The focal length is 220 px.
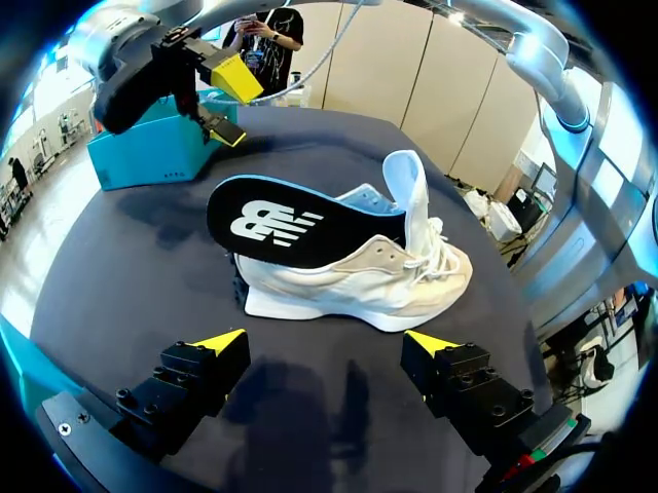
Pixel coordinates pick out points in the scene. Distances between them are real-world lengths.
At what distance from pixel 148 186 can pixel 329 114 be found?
2.414 ft

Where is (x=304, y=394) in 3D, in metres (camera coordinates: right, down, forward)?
(-0.021, 0.136, 0.173)

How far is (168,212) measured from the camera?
294 mm

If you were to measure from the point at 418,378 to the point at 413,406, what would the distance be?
0.154 metres

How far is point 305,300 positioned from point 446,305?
16.6 cm

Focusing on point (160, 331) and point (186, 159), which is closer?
point (160, 331)

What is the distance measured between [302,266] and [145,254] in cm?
25.2

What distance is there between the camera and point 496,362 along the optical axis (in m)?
0.210

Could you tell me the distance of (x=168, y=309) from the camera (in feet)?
0.646

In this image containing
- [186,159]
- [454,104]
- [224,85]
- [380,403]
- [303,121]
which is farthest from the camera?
[454,104]

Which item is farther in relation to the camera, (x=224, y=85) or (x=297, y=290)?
(x=297, y=290)

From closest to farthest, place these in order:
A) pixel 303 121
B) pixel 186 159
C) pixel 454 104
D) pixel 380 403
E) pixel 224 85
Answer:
pixel 224 85
pixel 380 403
pixel 186 159
pixel 303 121
pixel 454 104

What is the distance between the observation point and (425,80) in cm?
143.0

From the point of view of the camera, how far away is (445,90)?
147.1cm

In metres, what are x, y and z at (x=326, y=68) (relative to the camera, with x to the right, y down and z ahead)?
(-0.007, -1.667, 1.463)

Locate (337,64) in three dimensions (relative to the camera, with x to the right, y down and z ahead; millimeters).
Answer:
(94, -1673, 1408)

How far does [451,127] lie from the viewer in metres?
1.781

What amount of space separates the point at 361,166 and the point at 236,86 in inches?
15.96

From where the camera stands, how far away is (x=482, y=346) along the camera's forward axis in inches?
8.90

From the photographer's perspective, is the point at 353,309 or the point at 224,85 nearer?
the point at 224,85

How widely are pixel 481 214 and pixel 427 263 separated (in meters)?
2.324

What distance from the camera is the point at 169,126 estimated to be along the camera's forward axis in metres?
0.256

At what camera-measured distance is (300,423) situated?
0.501 ft
